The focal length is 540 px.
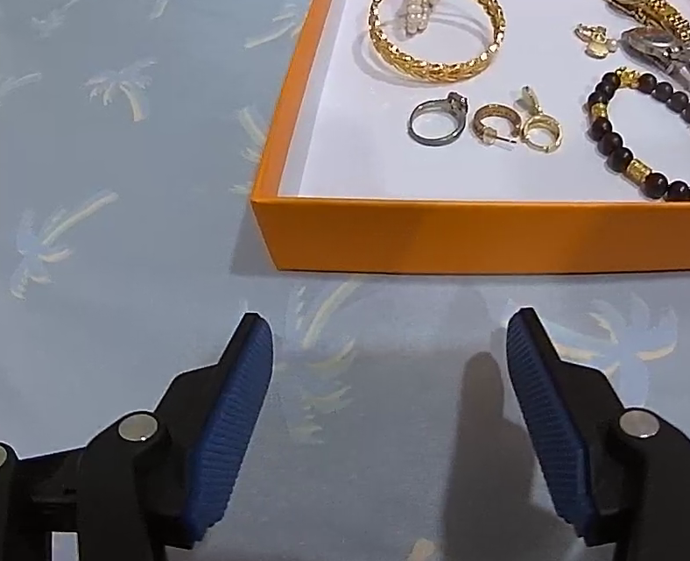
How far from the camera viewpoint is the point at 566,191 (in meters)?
0.165

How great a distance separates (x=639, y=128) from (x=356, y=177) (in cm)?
11.0

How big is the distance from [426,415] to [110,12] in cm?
28.9

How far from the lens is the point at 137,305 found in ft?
0.522

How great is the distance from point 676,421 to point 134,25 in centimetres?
30.7

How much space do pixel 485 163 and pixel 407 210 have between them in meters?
0.060

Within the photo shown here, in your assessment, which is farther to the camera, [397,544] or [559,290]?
[559,290]

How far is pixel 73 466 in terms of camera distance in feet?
0.254

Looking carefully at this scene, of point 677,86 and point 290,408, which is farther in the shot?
point 677,86

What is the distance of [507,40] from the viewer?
21.4cm

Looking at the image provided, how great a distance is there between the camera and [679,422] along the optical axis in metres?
0.119

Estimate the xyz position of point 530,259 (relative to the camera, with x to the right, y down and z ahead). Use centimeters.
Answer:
(5.0, -0.5, 14.1)

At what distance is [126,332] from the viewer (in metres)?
0.154

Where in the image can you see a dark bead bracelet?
(658, 137)

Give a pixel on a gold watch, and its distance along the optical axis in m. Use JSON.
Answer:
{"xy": [649, 9], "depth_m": 0.204}

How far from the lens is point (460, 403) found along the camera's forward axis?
0.133m

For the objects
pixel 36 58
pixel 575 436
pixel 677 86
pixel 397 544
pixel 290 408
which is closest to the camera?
pixel 575 436

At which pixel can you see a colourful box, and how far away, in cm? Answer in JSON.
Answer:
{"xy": [561, 237], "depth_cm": 13.2}

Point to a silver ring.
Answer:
(435, 122)

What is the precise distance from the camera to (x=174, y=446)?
8.1cm

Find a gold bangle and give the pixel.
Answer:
(440, 62)

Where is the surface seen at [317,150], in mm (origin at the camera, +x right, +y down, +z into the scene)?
(-10, -46, 186)
